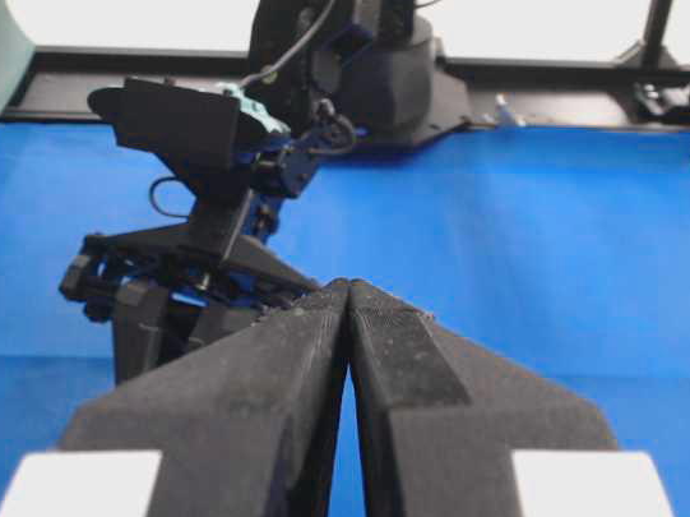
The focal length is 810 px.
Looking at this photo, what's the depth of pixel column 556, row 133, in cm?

Approximately 81.0 cm.

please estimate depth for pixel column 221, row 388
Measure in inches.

Approximately 2.7 in.

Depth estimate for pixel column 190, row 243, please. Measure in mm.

Approximately 377 mm.

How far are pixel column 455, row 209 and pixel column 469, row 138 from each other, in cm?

Approximately 13.5 cm.

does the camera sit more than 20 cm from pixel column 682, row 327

Yes.

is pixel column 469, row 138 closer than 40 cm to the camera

No.

